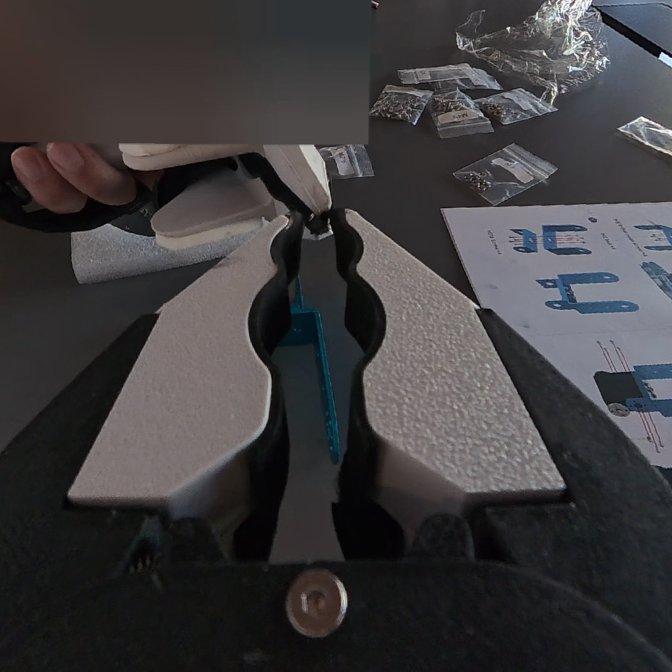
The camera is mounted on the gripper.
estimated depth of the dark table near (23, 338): 0.236 metres.
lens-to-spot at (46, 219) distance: 0.210 metres.
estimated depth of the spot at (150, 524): 0.066 metres.
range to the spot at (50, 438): 0.074 metres.
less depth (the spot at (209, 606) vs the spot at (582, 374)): The spot at (209, 606).
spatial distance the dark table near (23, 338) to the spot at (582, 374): 0.260 metres.
